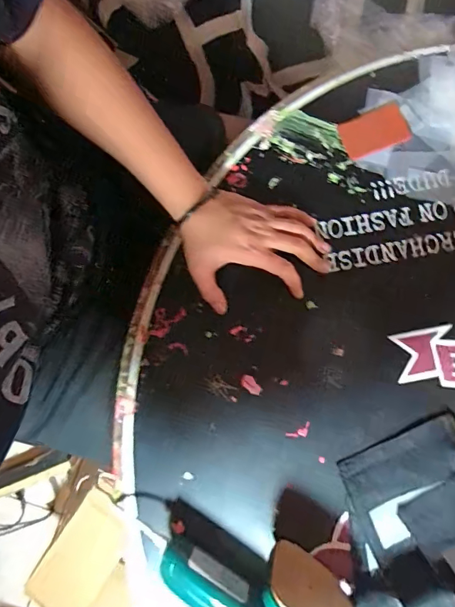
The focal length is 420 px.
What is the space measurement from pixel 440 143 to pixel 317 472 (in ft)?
1.401

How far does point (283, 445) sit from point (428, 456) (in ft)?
0.520

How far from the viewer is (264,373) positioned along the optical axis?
0.499 metres

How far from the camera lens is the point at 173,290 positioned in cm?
51.0

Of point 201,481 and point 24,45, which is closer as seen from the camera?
point 24,45

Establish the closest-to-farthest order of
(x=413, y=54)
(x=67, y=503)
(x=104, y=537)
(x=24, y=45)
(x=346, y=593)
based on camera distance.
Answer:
(x=24, y=45) → (x=346, y=593) → (x=413, y=54) → (x=104, y=537) → (x=67, y=503)

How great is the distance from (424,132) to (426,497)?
42.9 centimetres

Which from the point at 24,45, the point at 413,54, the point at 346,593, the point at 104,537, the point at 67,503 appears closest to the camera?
the point at 24,45

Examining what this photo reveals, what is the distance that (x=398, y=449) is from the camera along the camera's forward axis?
0.476 meters

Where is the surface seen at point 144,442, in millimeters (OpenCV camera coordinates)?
(-89, 150, 502)

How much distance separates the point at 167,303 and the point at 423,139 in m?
0.388

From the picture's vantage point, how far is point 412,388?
0.484 metres

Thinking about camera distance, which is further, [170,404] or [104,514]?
[104,514]

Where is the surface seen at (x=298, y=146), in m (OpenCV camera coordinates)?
(0.092, -0.204, 0.517)

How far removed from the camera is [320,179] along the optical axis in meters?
0.512

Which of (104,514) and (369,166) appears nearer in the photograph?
(369,166)

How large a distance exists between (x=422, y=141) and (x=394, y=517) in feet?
1.445

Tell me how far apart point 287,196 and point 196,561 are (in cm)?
40.2

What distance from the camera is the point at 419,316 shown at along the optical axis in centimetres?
49.0

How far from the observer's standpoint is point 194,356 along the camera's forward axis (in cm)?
50.6

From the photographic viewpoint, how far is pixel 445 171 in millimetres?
500

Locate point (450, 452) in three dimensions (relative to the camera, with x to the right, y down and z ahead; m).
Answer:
(0.245, 0.160, 0.468)

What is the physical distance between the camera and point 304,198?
0.510 meters
